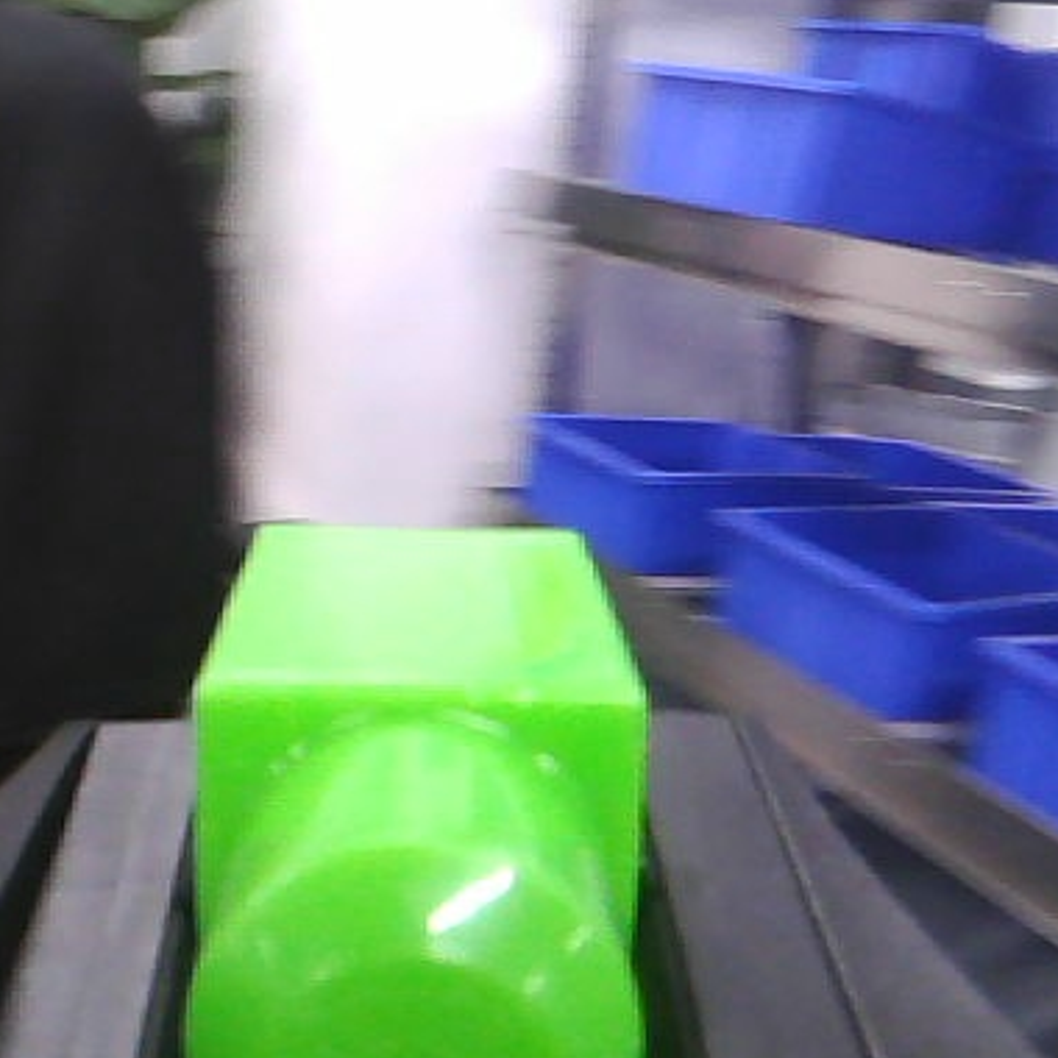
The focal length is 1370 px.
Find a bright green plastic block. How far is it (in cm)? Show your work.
Pixel: (421, 677)
Endpoints: (195, 834), (646, 839)
Size in the image = sqrt((646 - 195)**2 + (839 - 834)**2) = 451 px
Actual size ~ 3.0 cm
Distance from the camera = focal length * actual size / size in the image = 1370 * 3.0 / 451 = 9.1 cm
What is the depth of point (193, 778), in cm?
10.0
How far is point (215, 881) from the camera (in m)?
0.09
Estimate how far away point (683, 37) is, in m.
2.53
